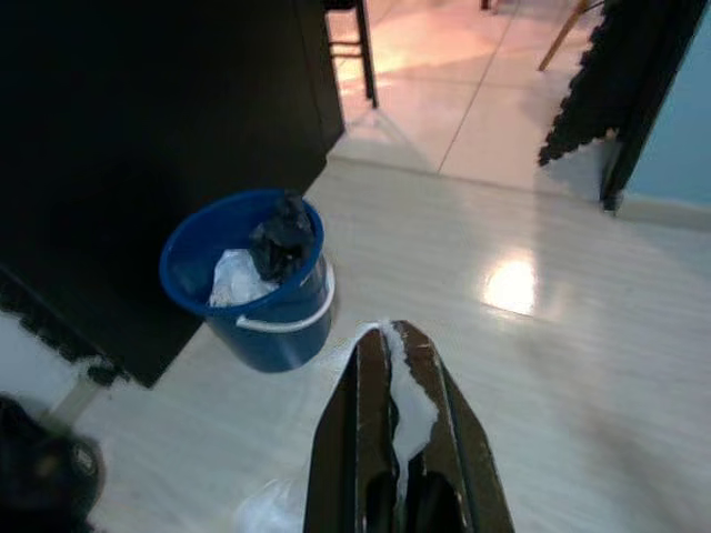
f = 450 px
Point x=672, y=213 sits 101.4 cm from the camera.
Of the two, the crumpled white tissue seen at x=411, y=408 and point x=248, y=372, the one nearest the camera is the crumpled white tissue seen at x=411, y=408.
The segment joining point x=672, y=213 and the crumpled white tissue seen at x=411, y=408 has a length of 117.8 cm.
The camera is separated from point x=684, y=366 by 84.6 cm.
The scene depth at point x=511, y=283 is 100.0 cm.
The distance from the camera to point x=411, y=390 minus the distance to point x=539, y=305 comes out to -87.8 cm.
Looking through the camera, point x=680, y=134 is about 89.2 cm away.
